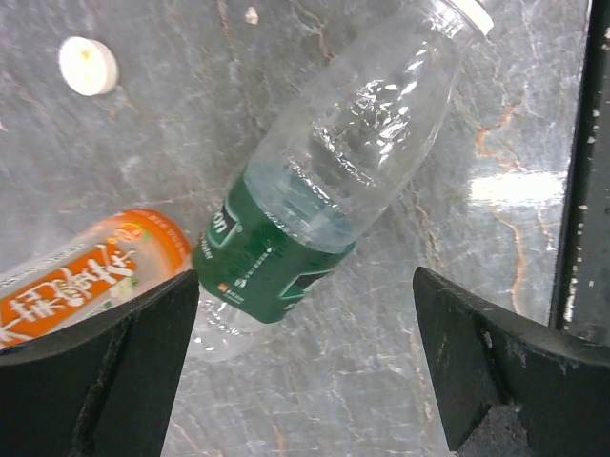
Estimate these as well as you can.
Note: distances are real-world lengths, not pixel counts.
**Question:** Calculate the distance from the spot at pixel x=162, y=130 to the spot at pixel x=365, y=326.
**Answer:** roughly 0.175 metres

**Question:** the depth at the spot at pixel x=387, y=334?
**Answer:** roughly 0.237 metres

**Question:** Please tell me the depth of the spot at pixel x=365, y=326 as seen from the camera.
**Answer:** roughly 0.239 metres

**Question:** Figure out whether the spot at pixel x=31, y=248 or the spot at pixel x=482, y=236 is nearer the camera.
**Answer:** the spot at pixel x=482, y=236

